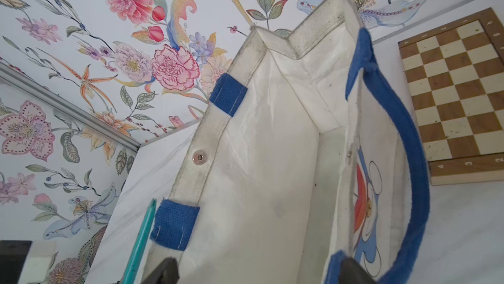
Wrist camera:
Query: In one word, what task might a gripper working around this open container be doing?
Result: Packing
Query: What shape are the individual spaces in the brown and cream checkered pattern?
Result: They are square.
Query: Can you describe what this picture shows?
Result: An open white bag with blue straps sits on a pale surface next to a checkered wooden board, with a colourful floral pattern behind it.
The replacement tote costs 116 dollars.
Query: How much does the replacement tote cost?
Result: The replacement tote costs 116 dollars.
Query: Is the wooden chessboard near (487, 96) sitting left or right of the fingertips? Reply in plain English.
Result: To center on the wooden chessboard near (487, 96), the arm must translate right.
